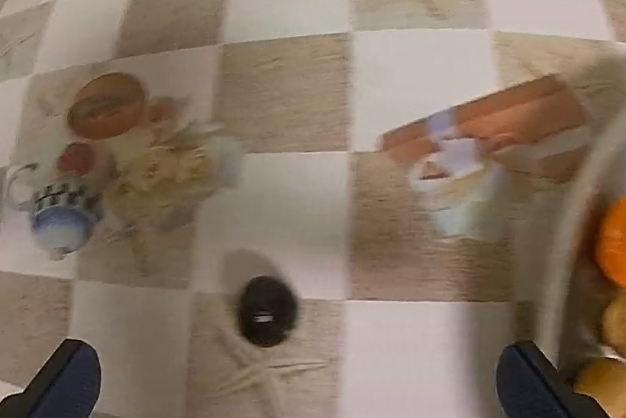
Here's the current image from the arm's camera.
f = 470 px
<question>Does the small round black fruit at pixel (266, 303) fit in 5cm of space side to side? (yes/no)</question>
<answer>Yes</answer>
